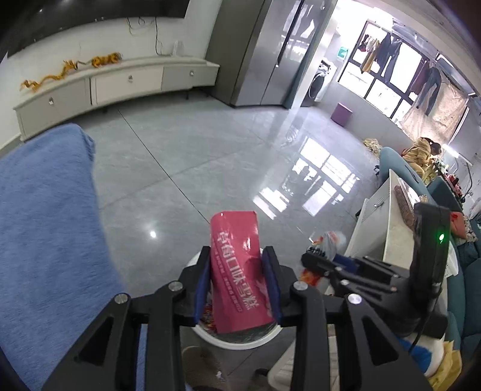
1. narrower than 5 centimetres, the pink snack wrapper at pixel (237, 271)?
yes
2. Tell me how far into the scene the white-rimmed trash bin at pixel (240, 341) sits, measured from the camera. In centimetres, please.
29.5 centimetres
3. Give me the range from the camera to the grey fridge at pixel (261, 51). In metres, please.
1.207 metres
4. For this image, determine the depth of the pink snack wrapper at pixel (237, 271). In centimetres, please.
9.6 centimetres
